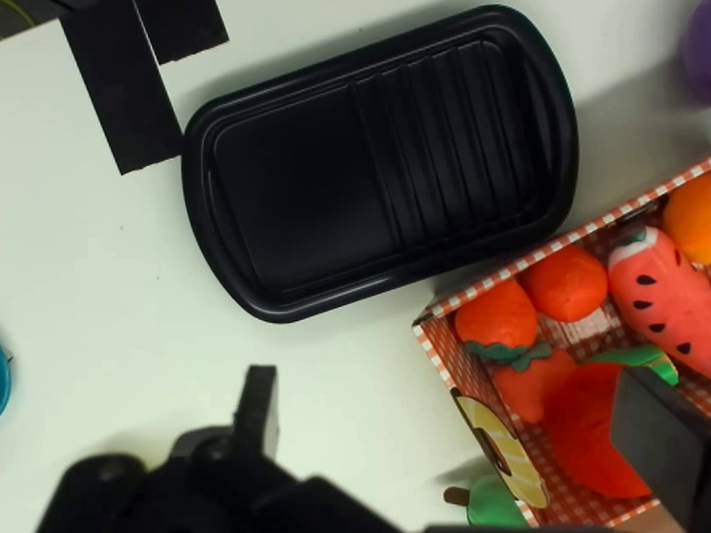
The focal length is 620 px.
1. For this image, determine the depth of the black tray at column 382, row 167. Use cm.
43.5
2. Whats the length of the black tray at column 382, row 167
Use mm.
260
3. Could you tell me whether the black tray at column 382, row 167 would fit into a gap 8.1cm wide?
nope
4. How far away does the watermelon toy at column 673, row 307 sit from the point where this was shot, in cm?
40.6
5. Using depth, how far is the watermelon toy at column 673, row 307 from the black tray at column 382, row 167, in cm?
21.2
